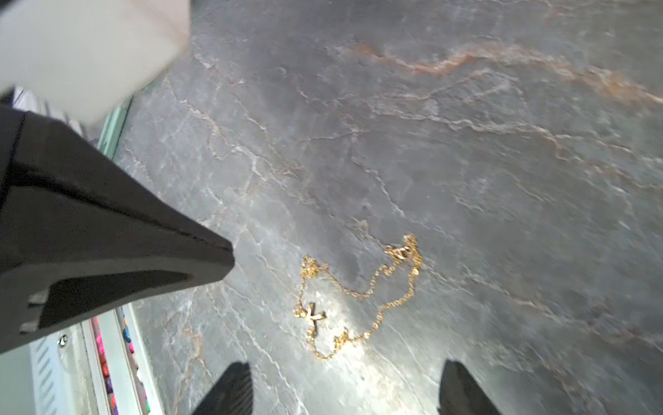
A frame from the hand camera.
### How distant is the spot at (160,362) from the spot at (487,280) (cm)?
22.0 cm.

### Which one is farther, camera-wise: the spot at (609,281) or the spot at (318,375)?
The spot at (318,375).

### What is the depth value of the spot at (210,272) (cm)?
14.2 cm.

### In three-dimensional space, how far apart are the spot at (318,375) and the spot at (561,364) (cm)?
11.1 cm.

### Compute the depth of the spot at (487,280) in camera coordinates. Report lengths in cm.
16.6 cm.

